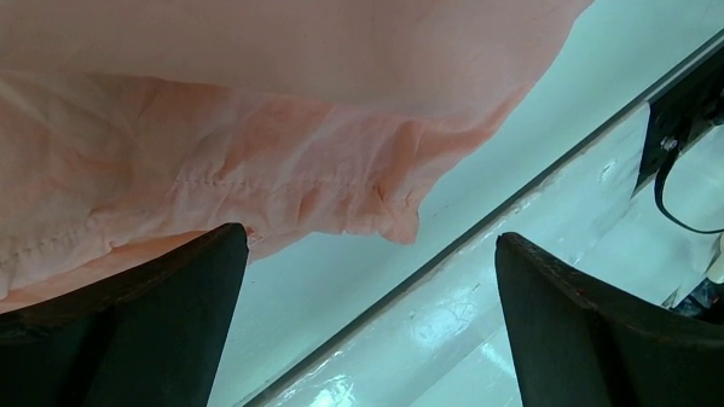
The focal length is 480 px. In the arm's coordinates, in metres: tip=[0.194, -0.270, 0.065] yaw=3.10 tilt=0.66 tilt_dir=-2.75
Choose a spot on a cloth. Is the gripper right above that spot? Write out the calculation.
Cloth: pixel (189, 4)
Where the gripper would land: (298, 167)
Gap right in the image ≈ -0.031 m
Gap up in the image ≈ 0.070 m
Image right, in the arm's axes = (cos(yaw), sin(yaw)) = (cos(3.10), sin(3.10)) = (-0.999, 0.042)
Image up, in the arm's axes = (-sin(yaw), cos(yaw)) = (-0.042, -0.999)
Move = gap right × image right + gap up × image up = -0.031 × (-0.999, 0.042) + 0.070 × (-0.042, -0.999) = (0.028, -0.071) m
Target = tip + move = (0.194, -0.270) + (0.028, -0.071) = (0.222, -0.341) m
Length of the move = √(0.028² + (-0.071)²) = 0.076 m
Lined up (within 0.02 m)? 0.076 ≥ 0.02, so no
